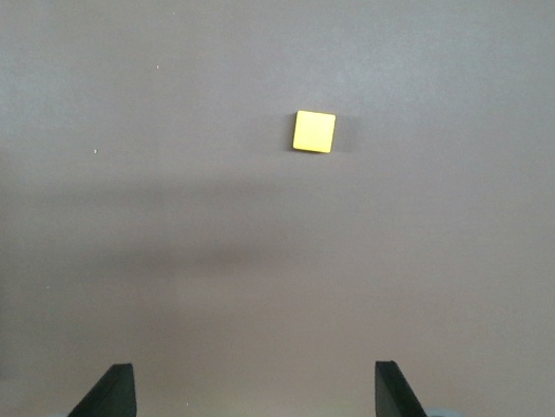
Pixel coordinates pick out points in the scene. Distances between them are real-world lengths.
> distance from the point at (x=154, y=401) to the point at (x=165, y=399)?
approximately 19 millimeters
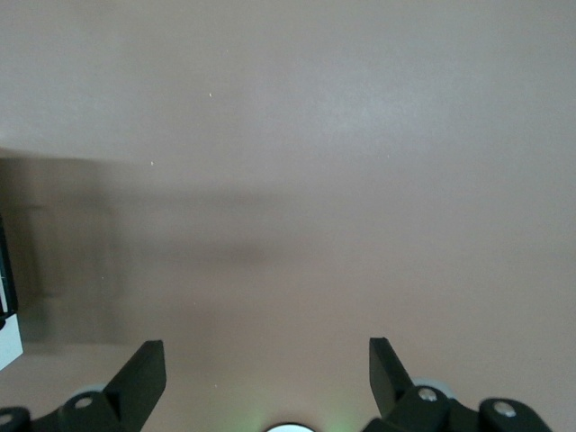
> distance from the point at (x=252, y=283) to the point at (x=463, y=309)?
approximately 384 millimeters
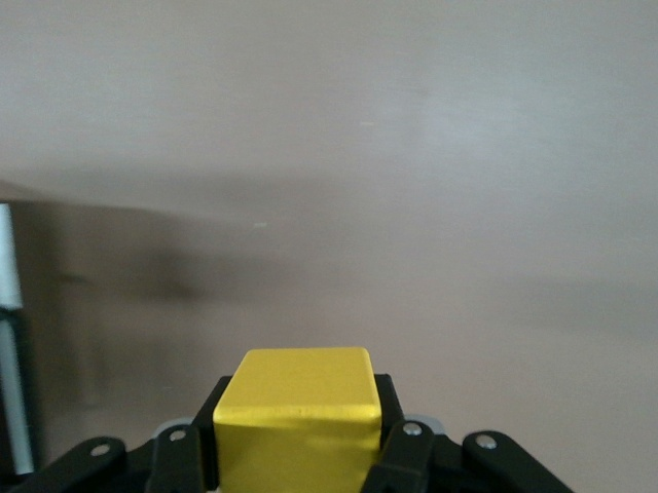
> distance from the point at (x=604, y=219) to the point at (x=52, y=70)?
approximately 588 millimeters
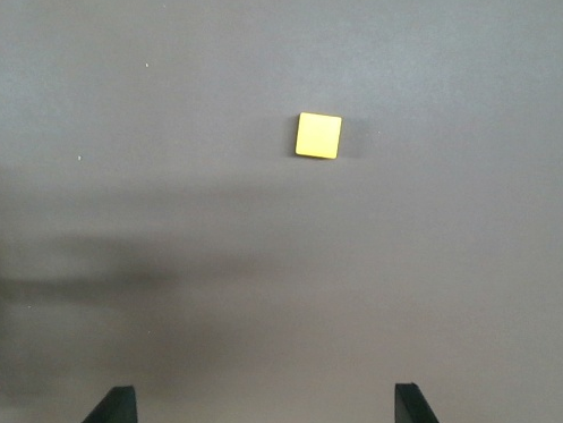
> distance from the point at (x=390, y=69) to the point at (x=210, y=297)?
approximately 394 millimeters
